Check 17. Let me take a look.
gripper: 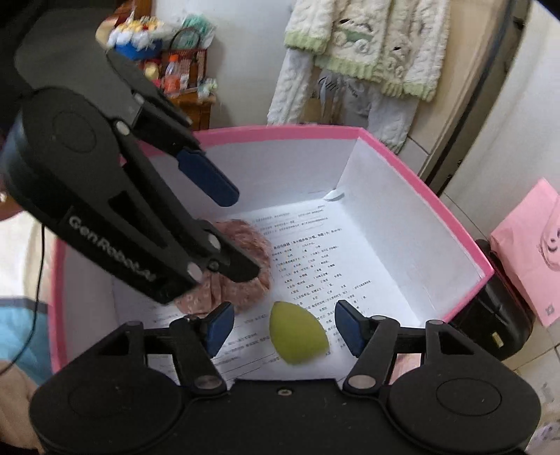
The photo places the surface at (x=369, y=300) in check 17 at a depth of 10.0 in.
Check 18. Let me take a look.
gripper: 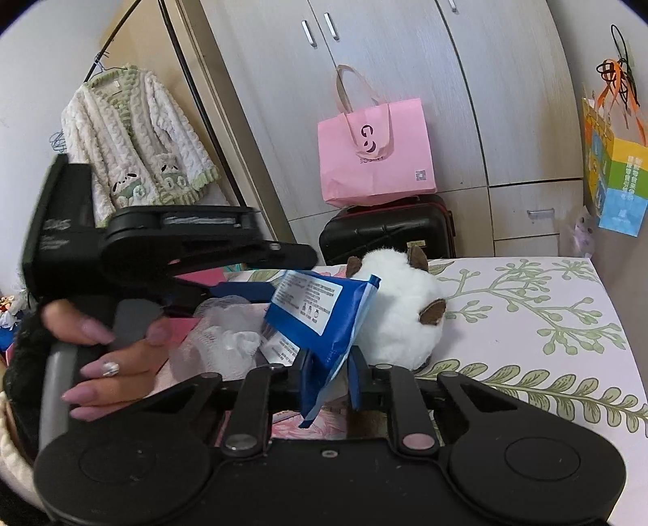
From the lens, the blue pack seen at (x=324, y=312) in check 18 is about 6.0 in away.
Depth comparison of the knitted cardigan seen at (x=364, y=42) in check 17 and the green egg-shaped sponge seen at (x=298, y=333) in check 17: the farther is the knitted cardigan.
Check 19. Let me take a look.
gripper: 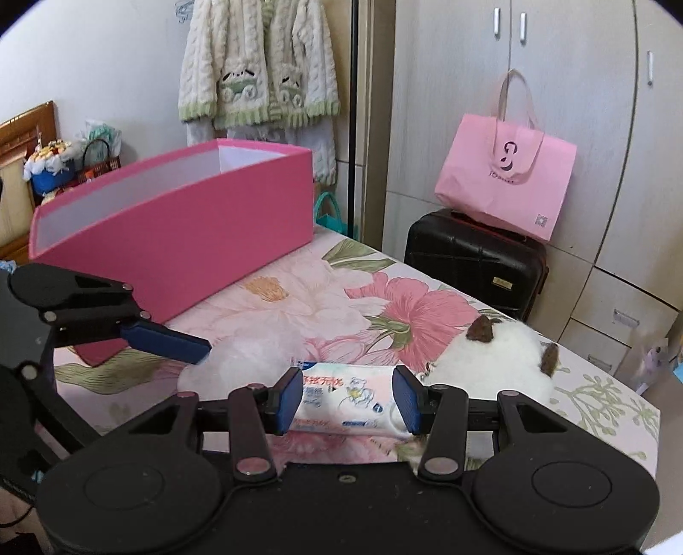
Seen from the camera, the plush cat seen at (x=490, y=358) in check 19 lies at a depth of 5.8 in.
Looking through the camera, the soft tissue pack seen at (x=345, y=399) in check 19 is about 7.0 in away.
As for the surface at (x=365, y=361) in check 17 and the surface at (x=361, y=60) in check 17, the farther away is the surface at (x=361, y=60) in check 17.
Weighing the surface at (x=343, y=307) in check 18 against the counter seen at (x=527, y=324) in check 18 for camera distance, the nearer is the surface at (x=343, y=307) in check 18.
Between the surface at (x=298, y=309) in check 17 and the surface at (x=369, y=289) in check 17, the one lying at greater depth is the surface at (x=369, y=289) in check 17.
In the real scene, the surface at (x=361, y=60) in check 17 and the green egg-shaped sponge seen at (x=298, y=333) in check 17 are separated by 31.2 in, point to point.
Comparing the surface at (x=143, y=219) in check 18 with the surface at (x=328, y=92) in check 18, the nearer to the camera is the surface at (x=143, y=219) in check 18.
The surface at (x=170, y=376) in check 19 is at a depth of 8.1 in.
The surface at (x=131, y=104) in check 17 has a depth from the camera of 3.8 in.
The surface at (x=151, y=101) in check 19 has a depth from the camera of 41.0 in.
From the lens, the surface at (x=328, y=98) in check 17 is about 46.9 in away.
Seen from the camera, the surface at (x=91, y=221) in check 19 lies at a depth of 11.7 in.
